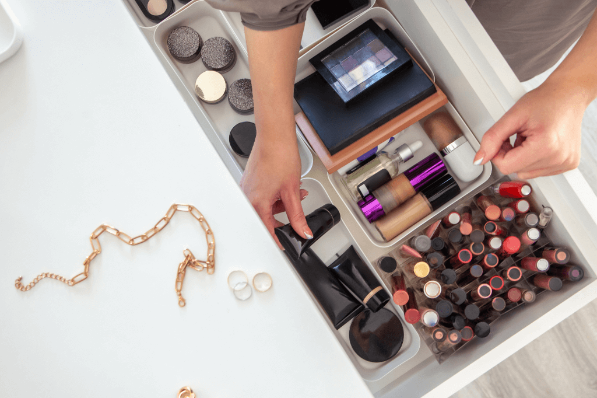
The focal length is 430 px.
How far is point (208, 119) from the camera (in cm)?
50.8
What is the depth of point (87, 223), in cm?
36.7
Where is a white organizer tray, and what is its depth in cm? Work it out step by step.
Position in the image: (327, 257)
Edge pixels: (304, 178), (392, 370)
Span in pixels = sqrt((392 - 304)**2 + (370 - 178)**2) = 211 px
True span ~ 24.5 cm
Depth = focal length * true span / span in pixels = 430 * 24.5 / 211 = 49.9 cm
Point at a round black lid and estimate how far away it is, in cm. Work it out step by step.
Position in the image: (376, 335)
Edge pixels: (350, 339), (403, 331)
Span in pixels = sqrt((403 - 350)**2 + (339 - 331)**2) = 54 px
True span ~ 6.1 cm
Depth = focal length * true span / span in pixels = 430 * 6.1 / 54 = 48.6 cm
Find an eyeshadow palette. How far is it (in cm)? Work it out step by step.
Position in the image: (360, 60)
Edge pixels: (322, 74), (399, 46)
Span in pixels = sqrt((399 - 322)**2 + (74 - 46)**2) = 82 px
True span ~ 9.2 cm
Depth = focal length * true span / span in pixels = 430 * 9.2 / 82 = 48.2 cm
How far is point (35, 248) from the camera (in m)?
0.364
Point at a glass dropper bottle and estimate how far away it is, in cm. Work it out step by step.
Position in the image: (378, 170)
Edge pixels: (348, 191), (421, 142)
Span in pixels = sqrt((421 - 348)**2 + (191 - 142)**2) = 88 px
True span ~ 10.3 cm
Depth = focal length * true span / span in pixels = 430 * 10.3 / 88 = 50.3 cm
